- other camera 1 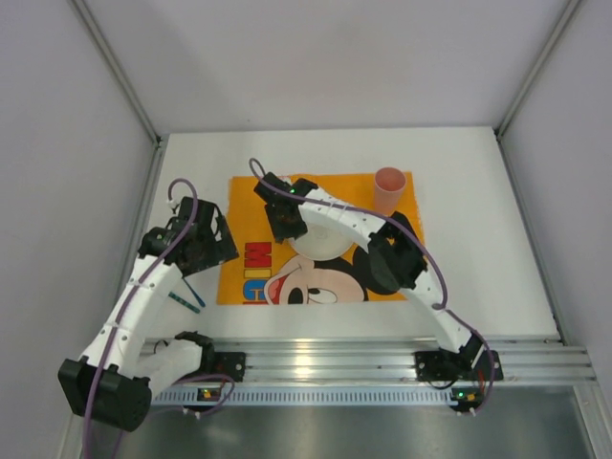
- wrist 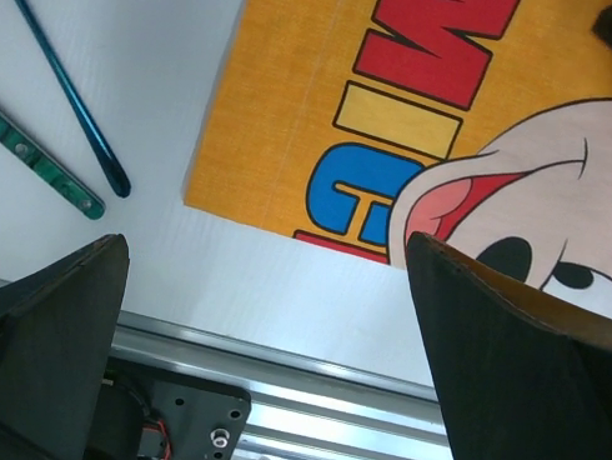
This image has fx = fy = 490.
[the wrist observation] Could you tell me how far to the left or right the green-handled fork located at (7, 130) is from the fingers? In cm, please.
13.9 cm left

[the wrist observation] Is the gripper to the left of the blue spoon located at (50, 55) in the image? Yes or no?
No

